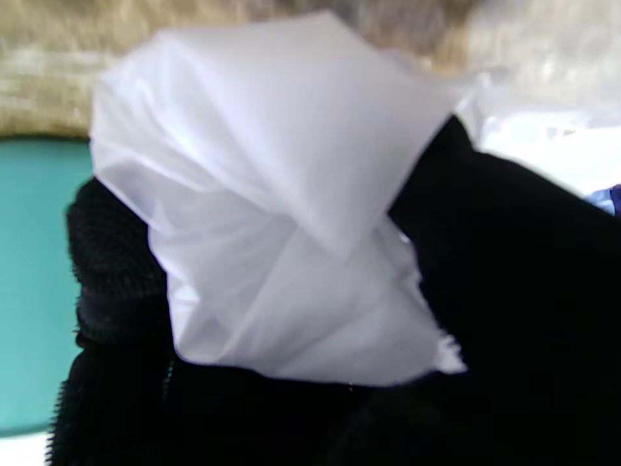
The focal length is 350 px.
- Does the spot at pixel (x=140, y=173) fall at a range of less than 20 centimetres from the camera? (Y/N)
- Y.
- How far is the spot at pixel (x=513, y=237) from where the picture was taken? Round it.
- 6 centimetres.
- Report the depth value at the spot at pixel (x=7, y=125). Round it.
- 16 centimetres.
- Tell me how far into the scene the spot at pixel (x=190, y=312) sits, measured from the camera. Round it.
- 8 centimetres.
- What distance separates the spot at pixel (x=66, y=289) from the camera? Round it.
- 17 centimetres.
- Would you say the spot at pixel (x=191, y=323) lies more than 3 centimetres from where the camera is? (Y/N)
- Y.
